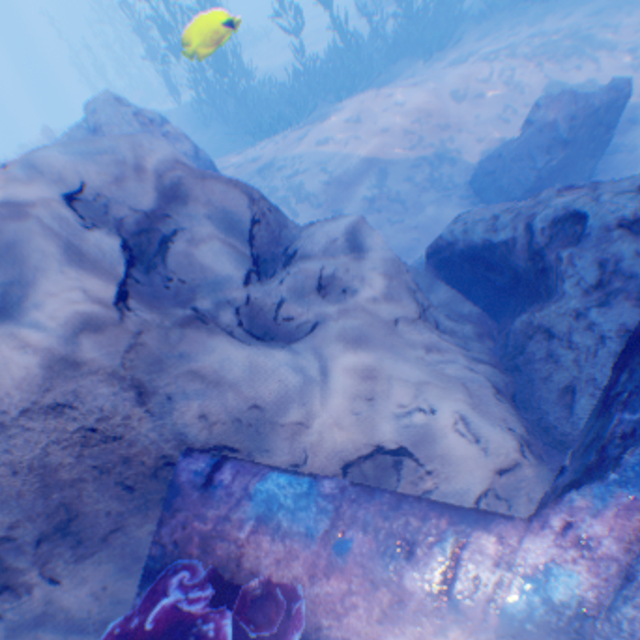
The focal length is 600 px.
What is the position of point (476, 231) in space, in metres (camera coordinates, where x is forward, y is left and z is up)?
(6.41, -1.58, 0.84)

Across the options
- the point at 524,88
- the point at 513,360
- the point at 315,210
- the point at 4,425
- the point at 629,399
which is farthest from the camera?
the point at 524,88

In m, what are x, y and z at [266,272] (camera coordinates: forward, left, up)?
(5.83, 0.52, 0.41)

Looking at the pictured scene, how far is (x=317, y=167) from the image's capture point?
13.0m

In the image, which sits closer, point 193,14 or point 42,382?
point 42,382

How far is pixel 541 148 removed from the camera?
11.1 meters

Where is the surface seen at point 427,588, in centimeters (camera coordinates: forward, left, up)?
(277, -53, -132)

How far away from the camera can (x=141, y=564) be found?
4417 mm

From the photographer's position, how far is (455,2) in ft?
63.9

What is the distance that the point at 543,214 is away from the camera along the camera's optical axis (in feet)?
18.4

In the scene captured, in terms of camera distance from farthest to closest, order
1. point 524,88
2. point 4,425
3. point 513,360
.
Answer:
point 524,88
point 513,360
point 4,425

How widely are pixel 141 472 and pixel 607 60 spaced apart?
13938 mm

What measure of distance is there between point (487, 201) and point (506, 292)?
5593 mm

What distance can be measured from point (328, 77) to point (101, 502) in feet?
60.0

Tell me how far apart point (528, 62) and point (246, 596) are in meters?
14.5

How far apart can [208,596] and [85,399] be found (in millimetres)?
1820

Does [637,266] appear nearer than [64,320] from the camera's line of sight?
No

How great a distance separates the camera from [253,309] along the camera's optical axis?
16.6 feet

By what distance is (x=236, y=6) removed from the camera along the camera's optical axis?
78778 mm

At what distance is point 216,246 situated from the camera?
17.3ft

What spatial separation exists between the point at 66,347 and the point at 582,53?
14.1m

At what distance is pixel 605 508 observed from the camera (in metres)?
2.66

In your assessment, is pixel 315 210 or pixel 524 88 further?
pixel 524 88
